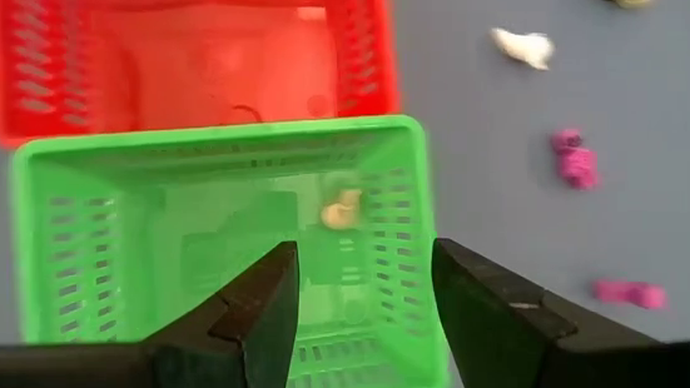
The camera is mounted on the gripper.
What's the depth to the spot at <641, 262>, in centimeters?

24.9 cm.

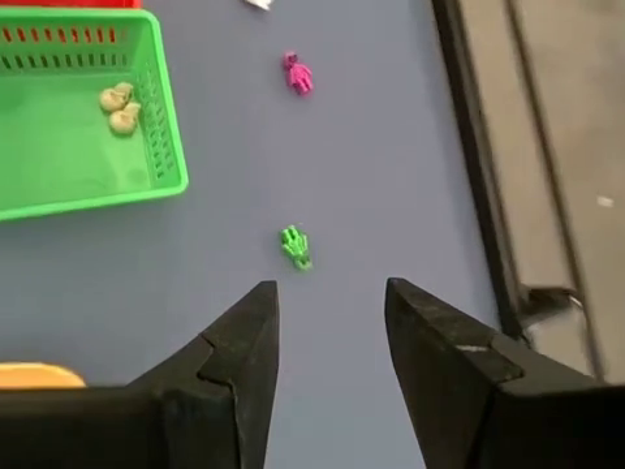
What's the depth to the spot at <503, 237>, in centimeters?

40.3 cm.

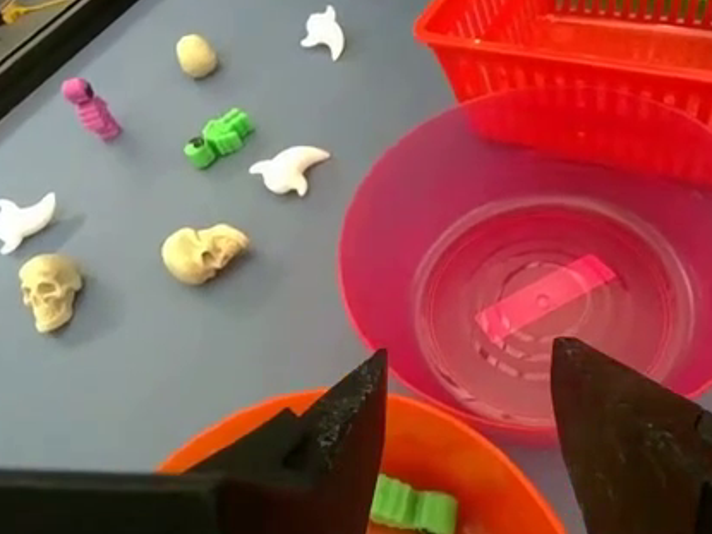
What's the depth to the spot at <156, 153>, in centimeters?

29.8 cm.

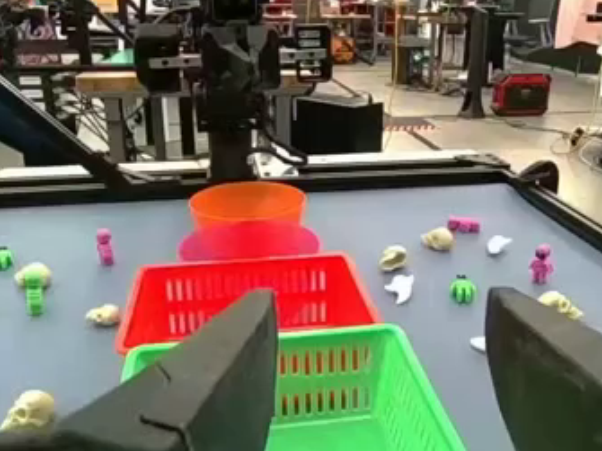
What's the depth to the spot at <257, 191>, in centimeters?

63.1 cm.

